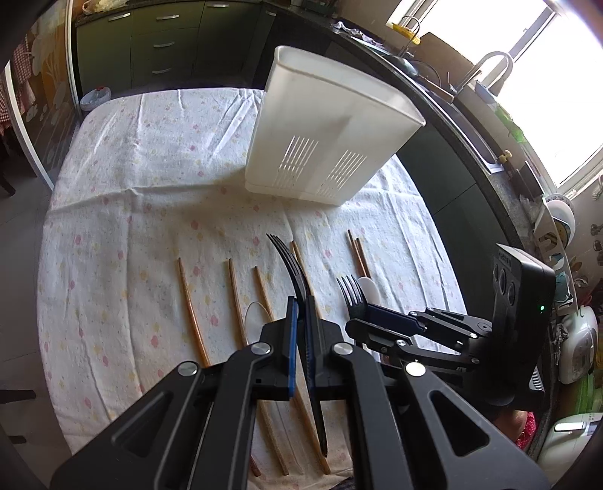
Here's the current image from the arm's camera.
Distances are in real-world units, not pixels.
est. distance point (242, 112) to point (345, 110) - 23.1 cm
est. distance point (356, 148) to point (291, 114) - 7.2 cm
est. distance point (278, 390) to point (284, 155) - 19.8 cm
